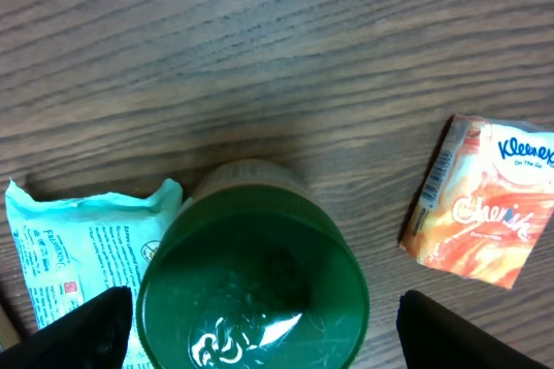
Query: Seen from the wrist camera, should the robot steer its gripper right or left to retreat from the barcode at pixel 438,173?
Result: left
Query: Would pushing the packet at pixel 502,165 toward the gripper mean moving it leftward in the camera's view?
Result: yes
Query: Should the camera swing right or left to bring the barcode toward the centre of the view?
Result: right
